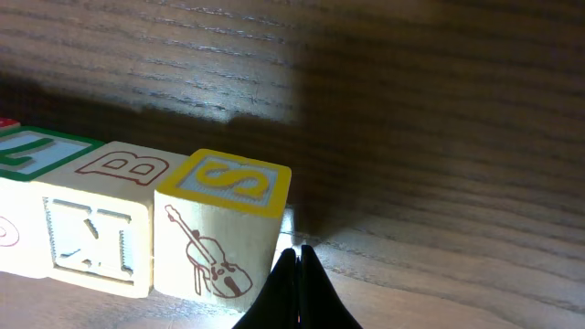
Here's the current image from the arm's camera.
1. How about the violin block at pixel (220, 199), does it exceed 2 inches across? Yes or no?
no
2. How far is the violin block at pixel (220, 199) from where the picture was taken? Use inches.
3 inches
